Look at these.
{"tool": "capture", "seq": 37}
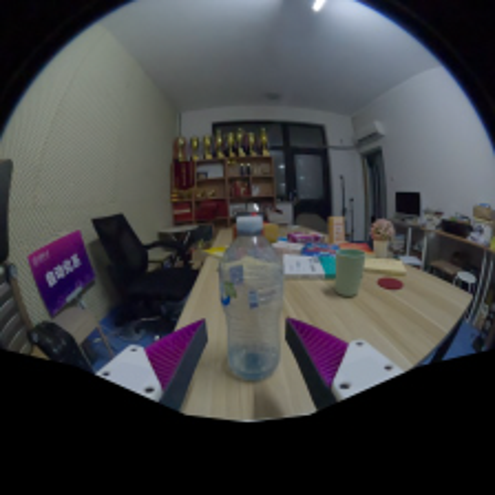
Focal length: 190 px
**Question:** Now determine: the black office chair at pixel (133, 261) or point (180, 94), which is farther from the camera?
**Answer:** point (180, 94)

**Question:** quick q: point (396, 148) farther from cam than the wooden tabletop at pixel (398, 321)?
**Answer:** yes

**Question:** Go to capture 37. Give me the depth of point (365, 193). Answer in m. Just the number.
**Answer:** 3.60

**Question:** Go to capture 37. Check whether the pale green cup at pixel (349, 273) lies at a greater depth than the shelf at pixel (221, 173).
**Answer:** no

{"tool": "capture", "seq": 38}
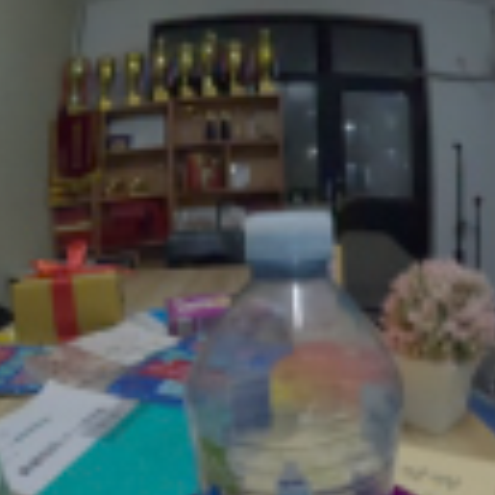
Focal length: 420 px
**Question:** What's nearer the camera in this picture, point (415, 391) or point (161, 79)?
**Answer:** point (415, 391)

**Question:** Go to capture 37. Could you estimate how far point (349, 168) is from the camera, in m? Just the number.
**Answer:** 3.54

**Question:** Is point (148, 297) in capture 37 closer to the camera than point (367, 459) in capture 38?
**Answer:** no

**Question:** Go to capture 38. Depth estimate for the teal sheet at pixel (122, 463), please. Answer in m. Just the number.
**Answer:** 0.31

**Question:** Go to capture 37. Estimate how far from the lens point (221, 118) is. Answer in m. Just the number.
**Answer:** 3.22

